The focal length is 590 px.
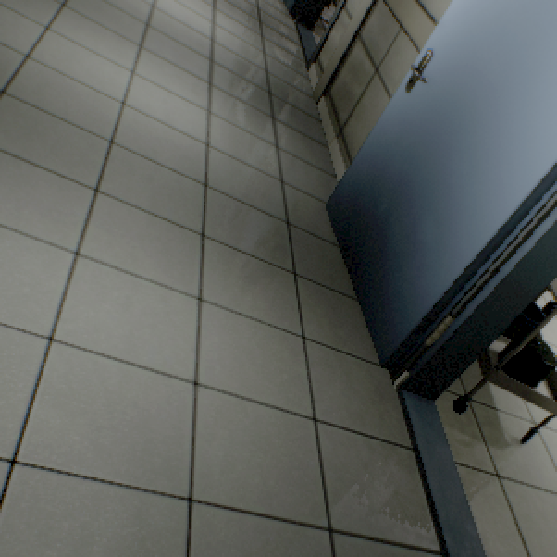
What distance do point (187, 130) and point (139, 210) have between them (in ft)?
3.59

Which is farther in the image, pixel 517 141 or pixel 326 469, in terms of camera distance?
pixel 517 141

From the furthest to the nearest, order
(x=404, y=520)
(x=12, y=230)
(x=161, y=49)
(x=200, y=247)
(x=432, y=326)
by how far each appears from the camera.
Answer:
(x=161, y=49), (x=200, y=247), (x=432, y=326), (x=12, y=230), (x=404, y=520)

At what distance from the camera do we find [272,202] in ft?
11.9

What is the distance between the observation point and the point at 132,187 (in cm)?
297

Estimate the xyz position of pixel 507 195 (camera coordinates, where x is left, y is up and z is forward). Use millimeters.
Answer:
(-915, 313, 2394)

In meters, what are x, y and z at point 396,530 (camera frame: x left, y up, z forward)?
(-0.44, -0.92, 2.02)

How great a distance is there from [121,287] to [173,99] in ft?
6.64

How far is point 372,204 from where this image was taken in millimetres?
3348

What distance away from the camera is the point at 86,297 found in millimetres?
2225

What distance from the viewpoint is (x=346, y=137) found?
4662 mm

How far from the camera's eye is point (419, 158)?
3.08 meters

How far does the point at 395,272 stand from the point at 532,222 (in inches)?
29.9

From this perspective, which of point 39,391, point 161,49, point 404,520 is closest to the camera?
point 39,391

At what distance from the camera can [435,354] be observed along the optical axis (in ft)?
8.51

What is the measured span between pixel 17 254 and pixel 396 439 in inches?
64.4

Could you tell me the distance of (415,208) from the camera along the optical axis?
2957 millimetres

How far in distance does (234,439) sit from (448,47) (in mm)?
2276

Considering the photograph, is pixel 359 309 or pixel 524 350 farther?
pixel 359 309

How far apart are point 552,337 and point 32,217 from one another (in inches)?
141

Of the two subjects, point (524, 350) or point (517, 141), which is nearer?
point (517, 141)

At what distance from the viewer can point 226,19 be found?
6163 millimetres

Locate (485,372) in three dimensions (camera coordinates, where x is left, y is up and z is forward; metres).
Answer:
(-0.98, -0.45, 2.70)
